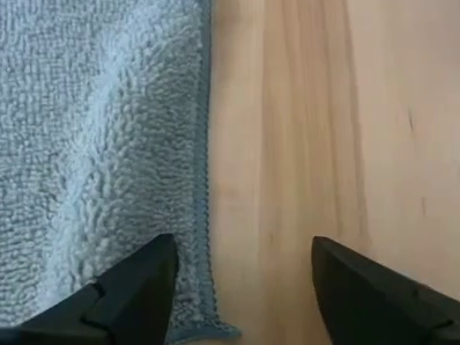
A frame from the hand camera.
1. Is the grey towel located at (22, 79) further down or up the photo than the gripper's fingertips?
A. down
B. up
B
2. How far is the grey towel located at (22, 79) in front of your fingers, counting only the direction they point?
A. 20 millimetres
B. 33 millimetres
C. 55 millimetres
A
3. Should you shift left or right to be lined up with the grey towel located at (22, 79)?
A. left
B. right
A
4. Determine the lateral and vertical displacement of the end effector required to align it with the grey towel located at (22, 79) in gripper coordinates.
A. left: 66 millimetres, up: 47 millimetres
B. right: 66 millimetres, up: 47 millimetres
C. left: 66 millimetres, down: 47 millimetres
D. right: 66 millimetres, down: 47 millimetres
A
